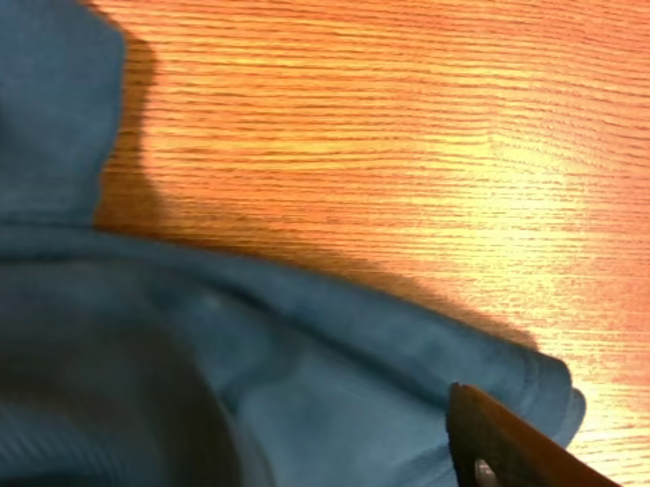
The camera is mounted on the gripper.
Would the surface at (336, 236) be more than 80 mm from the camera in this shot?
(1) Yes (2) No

1

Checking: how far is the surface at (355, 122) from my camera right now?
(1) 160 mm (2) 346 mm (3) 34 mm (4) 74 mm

1

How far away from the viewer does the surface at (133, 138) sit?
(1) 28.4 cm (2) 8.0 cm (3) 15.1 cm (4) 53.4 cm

3

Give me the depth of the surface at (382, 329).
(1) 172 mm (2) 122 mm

1

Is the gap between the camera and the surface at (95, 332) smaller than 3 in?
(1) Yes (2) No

2

